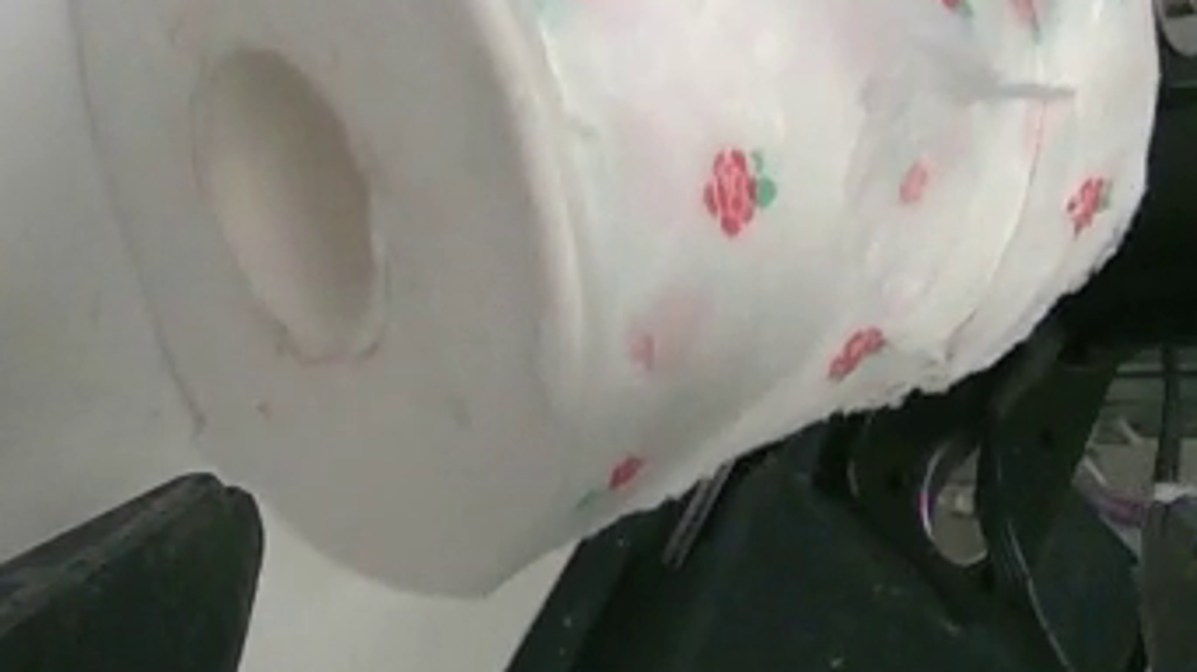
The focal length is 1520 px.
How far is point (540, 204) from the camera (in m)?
0.153
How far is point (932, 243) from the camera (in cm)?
20.0
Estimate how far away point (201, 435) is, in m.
0.232
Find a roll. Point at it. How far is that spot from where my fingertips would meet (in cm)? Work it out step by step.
Where the fingertips would meet: pixel (688, 517), depth ≈ 14.9 cm
Roll: pixel (621, 54), depth ≈ 15.7 cm
Forward = object depth − fingertip depth = 15.7 − 14.9 = 0.8 cm
Right of the fingertips ≈ -0.7 cm
Down from the fingertips ≈ -4.7 cm
Total distance = √(forward² + right² + down²) = √(0.8² + (-0.7)² + (-4.7)²) = 4.8 cm
